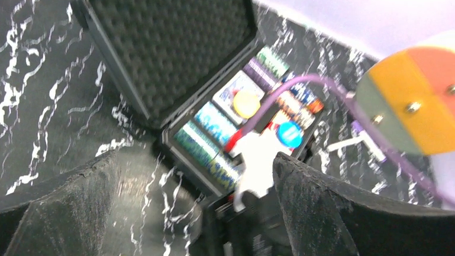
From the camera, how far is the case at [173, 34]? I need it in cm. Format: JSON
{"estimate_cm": 40.8}
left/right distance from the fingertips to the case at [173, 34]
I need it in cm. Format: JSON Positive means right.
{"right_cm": -3.9}
